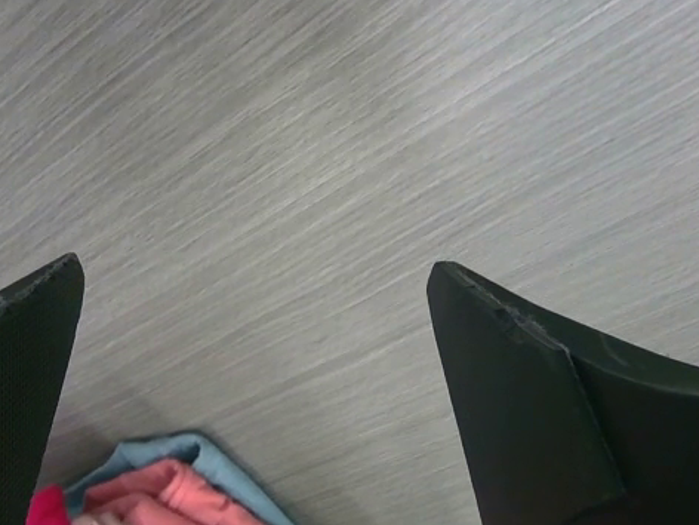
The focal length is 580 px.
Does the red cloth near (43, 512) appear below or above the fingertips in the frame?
below
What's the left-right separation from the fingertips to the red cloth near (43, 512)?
left 13.4 cm
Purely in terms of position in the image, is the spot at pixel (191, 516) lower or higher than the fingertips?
lower
